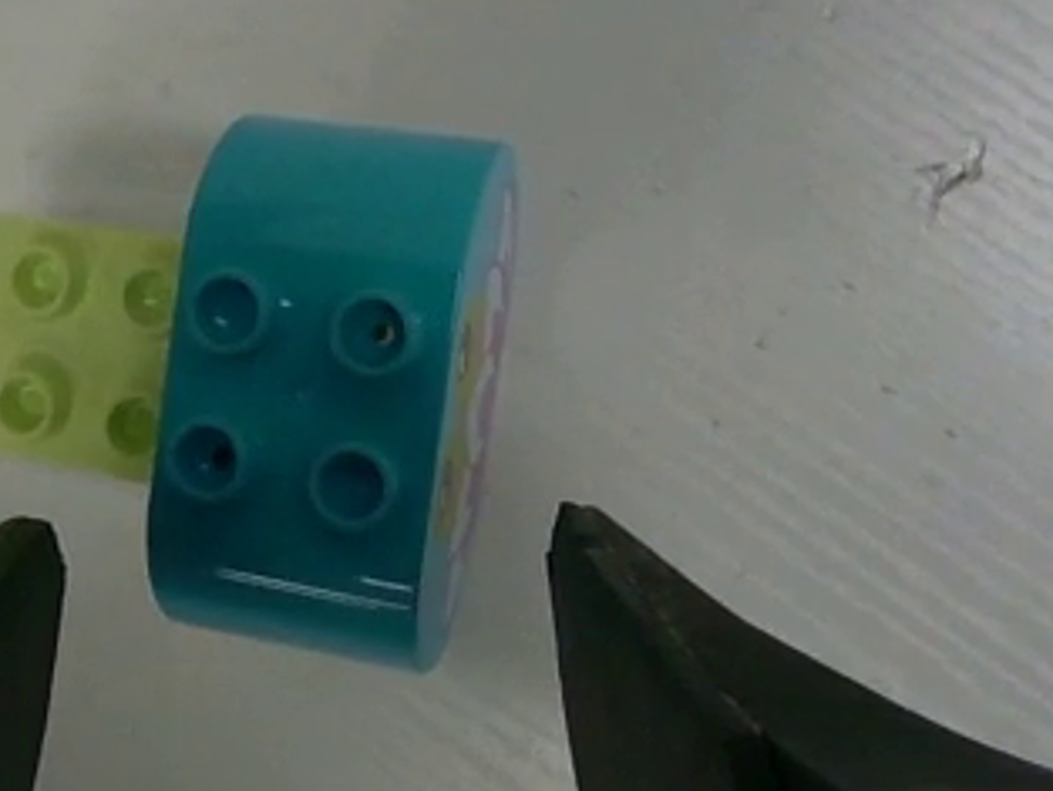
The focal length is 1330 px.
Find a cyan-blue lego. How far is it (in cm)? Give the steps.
Pixel: (348, 267)
Edge pixels: (294, 640), (367, 130)
Size in pixels = sqrt((367 - 294)^2 + (640 - 130)^2) = 515 px
Actual size ≈ 5.7 cm
Depth = focal length * actual size / size in pixels = 1330 * 5.7 / 515 = 14.7 cm
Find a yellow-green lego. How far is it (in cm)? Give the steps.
Pixel: (62, 307)
Edge pixels: (42, 459), (74, 223)
Size in pixels = sqrt((74 - 42)^2 + (459 - 223)^2) = 238 px
Actual size ≈ 3.1 cm
Depth = focal length * actual size / size in pixels = 1330 * 3.1 / 238 = 17.3 cm
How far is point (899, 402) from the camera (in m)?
0.179
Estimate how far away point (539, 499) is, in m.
0.193
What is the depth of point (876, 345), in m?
0.180
